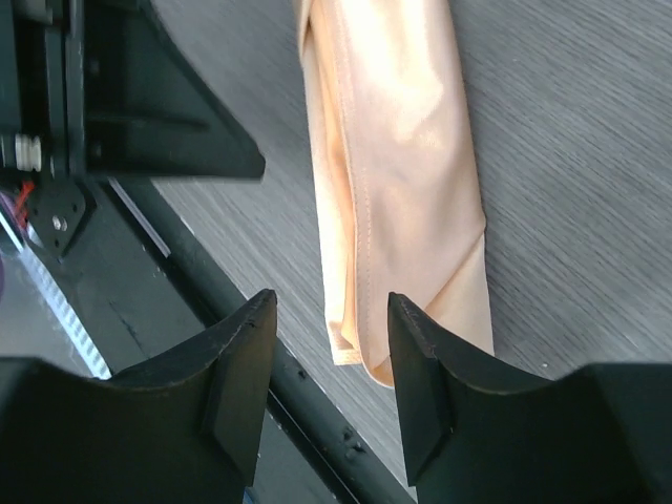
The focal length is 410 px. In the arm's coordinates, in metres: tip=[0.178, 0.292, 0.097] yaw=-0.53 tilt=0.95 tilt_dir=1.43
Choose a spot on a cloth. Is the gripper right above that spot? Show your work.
Cloth: pixel (402, 219)
Spot straight below the gripper: (376, 289)
Error right in the picture ≈ 0.011 m
Error up in the picture ≈ 0.031 m
Picture right, in the arm's axes = (cos(yaw), sin(yaw)) = (cos(-0.53), sin(-0.53)) = (0.863, -0.506)
Picture up, in the arm's axes = (-sin(yaw), cos(yaw)) = (0.506, 0.863)
Move = error right * picture right + error up * picture up = 0.011 * (0.863, -0.506) + 0.031 * (0.506, 0.863) = (0.025, 0.021) m
Goal = tip + move = (0.178, 0.292) + (0.025, 0.021) = (0.203, 0.313) m
Distance to move = sqrt(0.025^2 + 0.021^2) = 0.033 m
Lined up (within 0.02 m)? 0.033 >= 0.02, so no
